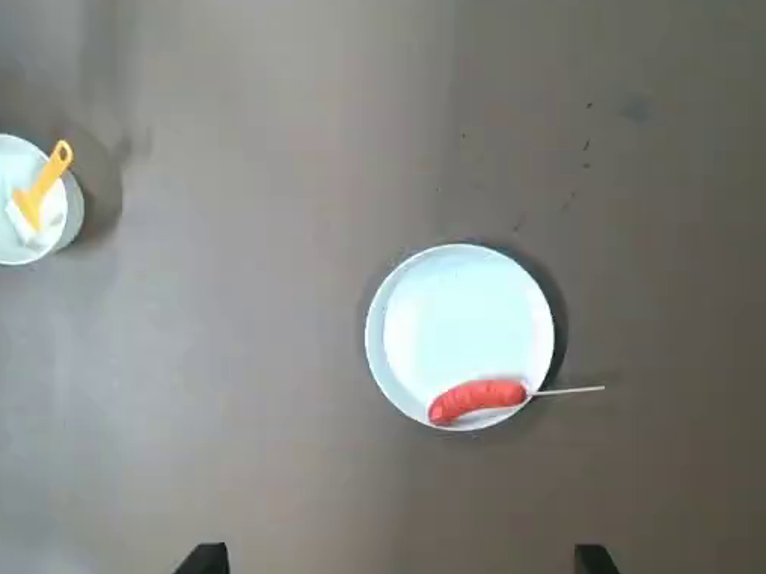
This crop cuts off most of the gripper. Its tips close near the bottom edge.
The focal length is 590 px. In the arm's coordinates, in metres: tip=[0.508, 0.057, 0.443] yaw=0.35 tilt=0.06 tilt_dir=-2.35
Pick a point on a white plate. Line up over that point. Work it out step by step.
White plate: at (460, 314)
Where the gripper would land: (452, 340)
Offset right in the picture ≈ 0.008 m
Offset up in the picture ≈ 0.026 m
Picture right, in the arm's axes = (cos(yaw), sin(yaw)) = (cos(0.35), sin(0.35)) = (0.939, 0.343)
Picture up, in the arm's axes = (-sin(yaw), cos(yaw)) = (-0.343, 0.939)
Move = offset right × picture right + offset up × picture up = 0.008 × (0.939, 0.343) + 0.026 × (-0.343, 0.939) = (-0.001, 0.027) m
New position = tip + move = (0.508, 0.057) + (-0.001, 0.027) = (0.507, 0.084) m
Length of the move = √((-0.001)² + 0.027²) = 0.027 m
Lined up to begin with (within 0.02 m)? 0.027 ≥ 0.02, so no
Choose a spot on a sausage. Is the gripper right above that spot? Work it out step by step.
Sausage: at (468, 396)
Where the gripper would land: (452, 340)
Offset right in the picture ≈ 0.016 m
Offset up in the picture ≈ -0.053 m
Picture right, in the arm's axes = (cos(yaw), sin(yaw)) = (cos(0.35), sin(0.35)) = (0.939, 0.343)
Picture up, in the arm's axes = (-sin(yaw), cos(yaw)) = (-0.343, 0.939)
Move = offset right × picture right + offset up × picture up = 0.016 × (0.939, 0.343) + (-0.053) × (-0.343, 0.939) = (0.033, -0.044) m
New position = tip + move = (0.508, 0.057) + (0.033, -0.044) = (0.541, 0.013) m
Length of the move = √(0.033² + (-0.044)²) = 0.055 m
Lined up (within 0.02 m)? 0.055 ≥ 0.02, so no
